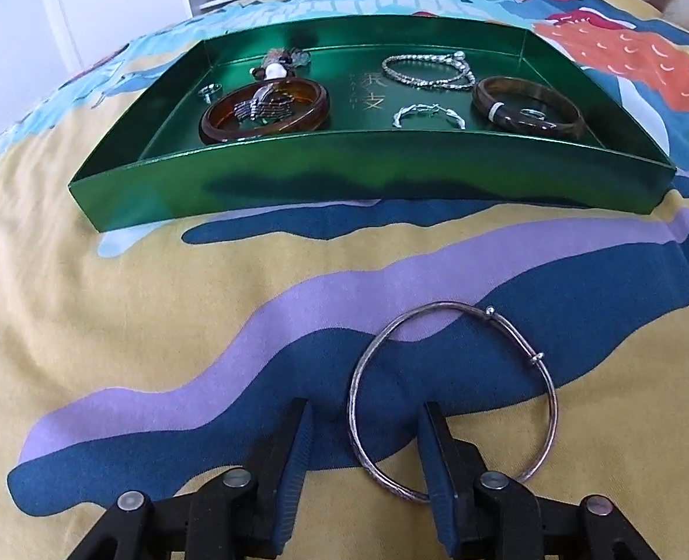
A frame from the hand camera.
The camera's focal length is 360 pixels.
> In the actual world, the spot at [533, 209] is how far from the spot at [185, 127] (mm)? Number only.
215
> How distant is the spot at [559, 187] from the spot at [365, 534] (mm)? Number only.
153
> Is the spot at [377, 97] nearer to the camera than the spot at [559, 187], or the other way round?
spot at [559, 187]
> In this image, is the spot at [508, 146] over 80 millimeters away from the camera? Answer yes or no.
yes
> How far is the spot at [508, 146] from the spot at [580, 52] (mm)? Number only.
293
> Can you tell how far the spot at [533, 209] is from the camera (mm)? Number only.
139
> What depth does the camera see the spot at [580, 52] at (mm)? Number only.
258
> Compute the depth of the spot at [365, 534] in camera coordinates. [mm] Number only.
78
